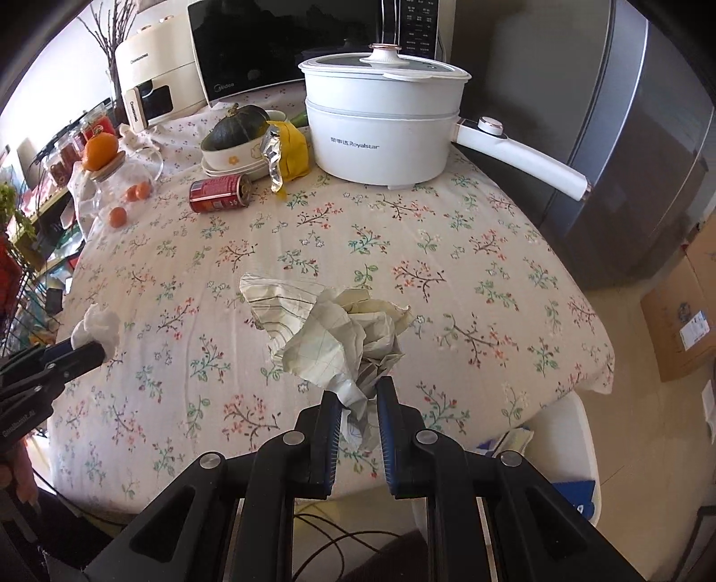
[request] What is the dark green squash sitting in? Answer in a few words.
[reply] A patterned bowl
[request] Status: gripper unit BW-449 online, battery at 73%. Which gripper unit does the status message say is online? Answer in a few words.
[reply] BW-449
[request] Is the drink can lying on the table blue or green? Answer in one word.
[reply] Red
[request] the point at [475, 442] vs the point at [423, 284], which is further away
[reply] the point at [423, 284]
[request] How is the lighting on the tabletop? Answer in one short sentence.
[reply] The tabletop is brightly and fairly evenly lit.
[request] Is the white electric pot at pixel [384, 125] nearer to the camera than the point at [212, 464], or the other way round?
[reply] the point at [212, 464]
